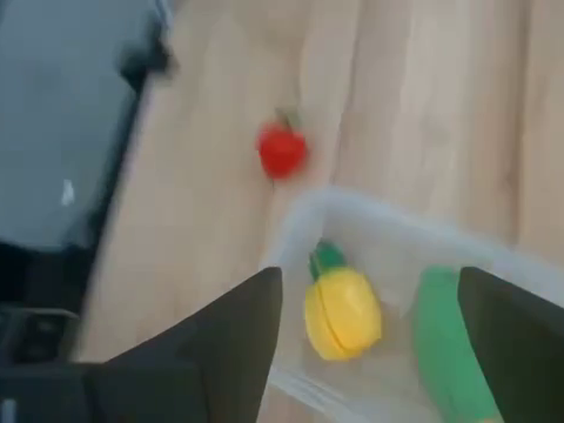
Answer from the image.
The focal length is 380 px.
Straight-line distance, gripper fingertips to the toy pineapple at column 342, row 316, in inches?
Around 5.2 inches
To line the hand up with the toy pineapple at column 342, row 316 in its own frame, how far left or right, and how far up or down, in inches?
Left: 0.4 inches, then down: 3.4 inches
